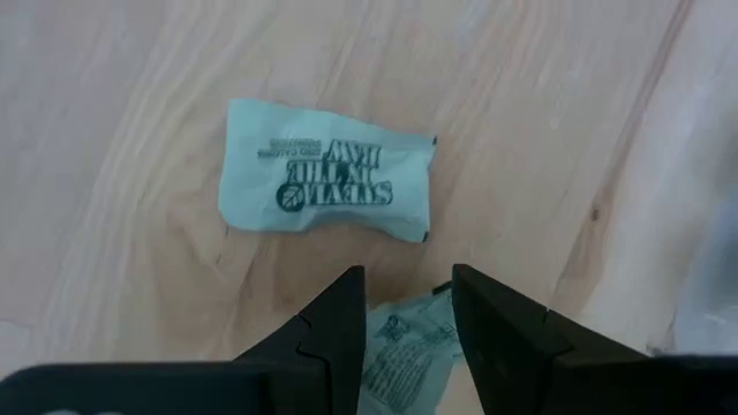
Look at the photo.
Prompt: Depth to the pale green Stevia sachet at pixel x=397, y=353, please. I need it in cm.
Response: 11.0cm

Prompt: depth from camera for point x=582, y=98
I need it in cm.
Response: 12.2cm

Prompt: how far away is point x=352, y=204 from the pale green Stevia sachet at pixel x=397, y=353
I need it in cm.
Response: 4.6cm

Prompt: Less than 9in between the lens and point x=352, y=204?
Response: yes

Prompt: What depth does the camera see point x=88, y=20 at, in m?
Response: 0.097m

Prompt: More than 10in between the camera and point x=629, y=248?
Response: no

